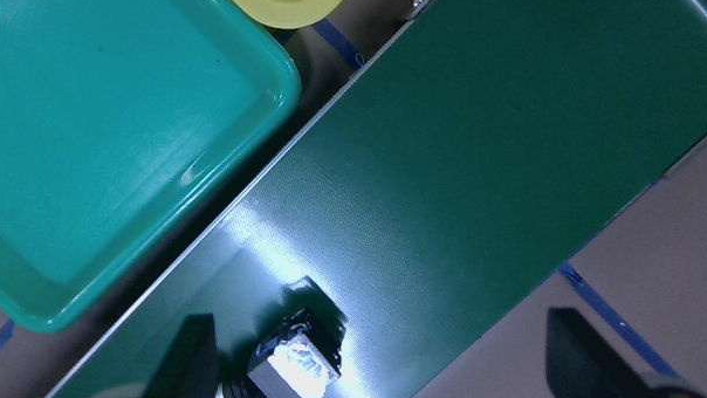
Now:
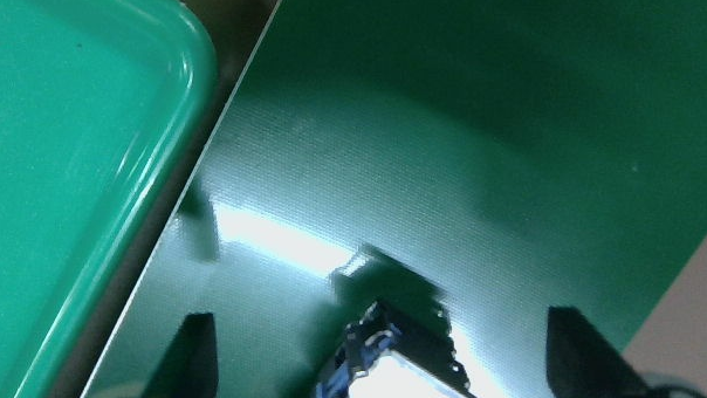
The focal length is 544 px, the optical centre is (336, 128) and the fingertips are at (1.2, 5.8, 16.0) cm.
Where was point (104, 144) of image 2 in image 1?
[213, 124]
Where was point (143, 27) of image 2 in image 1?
[261, 61]
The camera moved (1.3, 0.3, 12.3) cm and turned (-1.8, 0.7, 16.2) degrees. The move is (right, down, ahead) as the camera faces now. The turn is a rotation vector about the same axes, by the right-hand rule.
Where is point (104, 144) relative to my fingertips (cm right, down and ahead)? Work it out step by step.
In image 1: (213, 124)
Lens distortion: small
Without the rotation = (213, 124) rotated by (1.8, -0.7, -16.2) degrees = (207, 143)
Disparity in x = 207 - 104 = 103 px
Pixels from centre = 207 - 336 = -129 px
Depth = (focal length * move right - pixels from centre * move ahead) / disparity = (544 * 1.3 - (-129) * 12.3) / 103 = (707.2 - (-1586.7)) / 103 = 2293.9 / 103 = 22.3 cm
Right of the camera = (x - centre x) * depth / focal length = (104 - 336) * 22.3 / 544 = -9.5 cm
Down from the camera = (y - centre y) * depth / focal length = (144 - 128) * 22.3 / 544 = 0.7 cm
Offset = (right, down, depth) - fingertips = (-9.5, 0.7, 22.3) - (1.2, 5.8, 16.0) = (-10.7, -5.1, 6.3) cm
Would closing now pinch that exact spot? no
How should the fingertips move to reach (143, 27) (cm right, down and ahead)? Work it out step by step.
In image 1: (261, 61)
Lens distortion: small
Without the rotation = (261, 61) rotated by (1.8, -0.7, -16.2) degrees = (236, 68)
Disparity in x = 236 - 143 = 93 px
Pixels from centre = 236 - 336 = -100 px
Depth = (focal length * move right - pixels from centre * move ahead) / disparity = (544 * 1.3 - (-100) * 12.3) / 93 = (707.2 - (-1230)) / 93 = 1937.2 / 93 = 20.8 cm
Right of the camera = (x - centre x) * depth / focal length = (143 - 336) * 20.8 / 544 = -7.4 cm
Down from the camera = (y - centre y) * depth / focal length = (27 - 128) * 20.8 / 544 = -3.9 cm
Offset = (right, down, depth) - fingertips = (-7.4, -3.9, 20.8) - (1.2, 5.8, 16.0) = (-8.6, -9.7, 4.8) cm
Would closing now pinch that exact spot? no
